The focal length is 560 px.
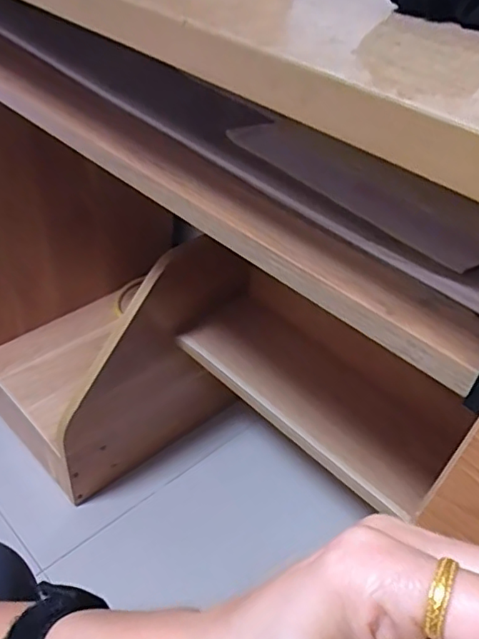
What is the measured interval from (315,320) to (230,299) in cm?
13.1

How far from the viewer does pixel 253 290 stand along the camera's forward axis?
34.44 inches

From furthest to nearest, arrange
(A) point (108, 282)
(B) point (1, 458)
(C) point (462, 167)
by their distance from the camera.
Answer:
1. (A) point (108, 282)
2. (B) point (1, 458)
3. (C) point (462, 167)

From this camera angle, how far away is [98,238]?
3.211 feet

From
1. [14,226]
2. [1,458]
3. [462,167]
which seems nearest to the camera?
[462,167]

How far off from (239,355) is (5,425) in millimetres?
486

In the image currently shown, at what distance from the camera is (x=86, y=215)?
91.8cm

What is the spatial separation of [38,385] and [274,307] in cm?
42.3

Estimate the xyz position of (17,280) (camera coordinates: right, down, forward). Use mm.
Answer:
(-379, -65, 944)

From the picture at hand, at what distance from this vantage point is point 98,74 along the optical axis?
0.460 m

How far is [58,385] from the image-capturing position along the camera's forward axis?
92.1cm

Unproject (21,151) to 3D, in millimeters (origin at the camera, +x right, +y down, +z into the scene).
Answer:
(-286, -217, 745)

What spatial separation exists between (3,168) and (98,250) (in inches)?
10.30

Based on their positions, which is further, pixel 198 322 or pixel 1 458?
pixel 1 458

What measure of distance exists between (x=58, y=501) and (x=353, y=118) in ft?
2.892

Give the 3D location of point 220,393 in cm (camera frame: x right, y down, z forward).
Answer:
(-3.6, 13.6, 101.4)

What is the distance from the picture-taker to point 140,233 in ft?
3.462

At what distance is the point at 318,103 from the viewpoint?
0.684 feet

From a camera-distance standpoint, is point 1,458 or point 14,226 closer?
point 14,226

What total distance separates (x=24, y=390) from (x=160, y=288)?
0.351 metres

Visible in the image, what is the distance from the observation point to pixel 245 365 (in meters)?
0.823

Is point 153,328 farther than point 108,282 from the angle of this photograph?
No

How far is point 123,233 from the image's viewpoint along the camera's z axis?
3.345ft
